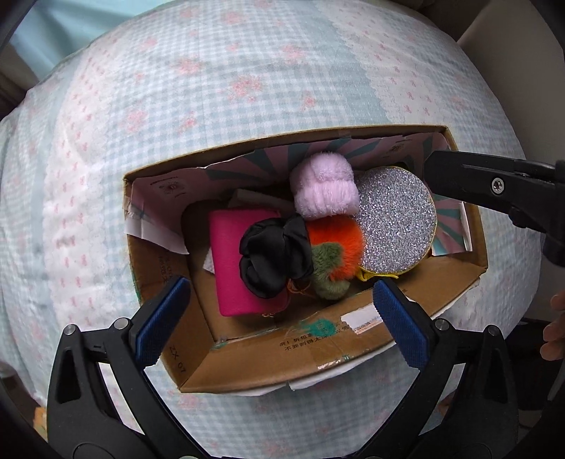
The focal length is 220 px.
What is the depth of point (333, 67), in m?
0.276
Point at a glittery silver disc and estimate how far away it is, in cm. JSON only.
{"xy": [397, 217], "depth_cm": 18.0}
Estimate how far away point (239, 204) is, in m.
0.213
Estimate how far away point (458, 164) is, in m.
0.061
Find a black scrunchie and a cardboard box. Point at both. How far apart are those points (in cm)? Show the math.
Black scrunchie: pixel (275, 249), depth ≈ 15.3 cm
Cardboard box: pixel (212, 352), depth ≈ 17.1 cm
Offset across the image ≈ 12.4 cm
Depth offset = 17.1 − 15.3 = 1.8 cm
Total distance = √(offset across the image² + depth offset²) = √(12.4² + 1.8²) = 12.5 cm
